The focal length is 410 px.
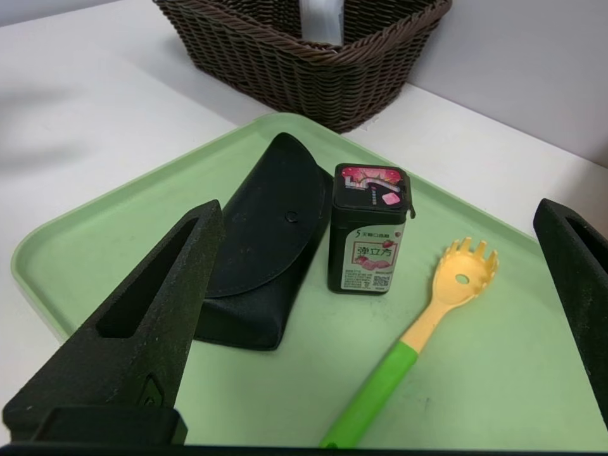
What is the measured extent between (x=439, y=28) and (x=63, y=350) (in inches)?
18.34

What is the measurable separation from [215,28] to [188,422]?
33.5 centimetres

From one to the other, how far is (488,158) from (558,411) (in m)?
0.245

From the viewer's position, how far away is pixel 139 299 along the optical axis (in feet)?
0.285

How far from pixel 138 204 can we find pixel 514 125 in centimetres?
37.8

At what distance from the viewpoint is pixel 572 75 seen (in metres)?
0.359

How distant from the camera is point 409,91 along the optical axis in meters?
0.482

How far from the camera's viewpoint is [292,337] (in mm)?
254

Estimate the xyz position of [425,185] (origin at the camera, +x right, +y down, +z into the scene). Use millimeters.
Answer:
(102, -36, 336)

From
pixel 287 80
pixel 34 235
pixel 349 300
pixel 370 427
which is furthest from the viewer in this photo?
pixel 287 80

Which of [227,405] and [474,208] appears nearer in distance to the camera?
[227,405]

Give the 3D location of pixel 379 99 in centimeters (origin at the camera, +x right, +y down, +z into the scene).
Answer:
(8.0, -13.4, 42.5)

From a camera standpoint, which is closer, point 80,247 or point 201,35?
point 80,247

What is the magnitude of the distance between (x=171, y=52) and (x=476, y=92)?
38.1cm

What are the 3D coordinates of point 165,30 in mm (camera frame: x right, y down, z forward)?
(-192, -276, 592)

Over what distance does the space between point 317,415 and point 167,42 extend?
1.721ft

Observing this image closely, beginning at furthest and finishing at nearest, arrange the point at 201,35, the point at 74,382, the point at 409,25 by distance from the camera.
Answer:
the point at 201,35 > the point at 409,25 > the point at 74,382

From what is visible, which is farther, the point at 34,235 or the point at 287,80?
the point at 287,80

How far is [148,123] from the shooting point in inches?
16.73

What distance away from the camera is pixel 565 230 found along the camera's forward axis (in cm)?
9.5

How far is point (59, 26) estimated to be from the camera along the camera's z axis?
0.595m

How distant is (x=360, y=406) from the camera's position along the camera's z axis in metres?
0.211

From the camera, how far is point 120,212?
0.331m
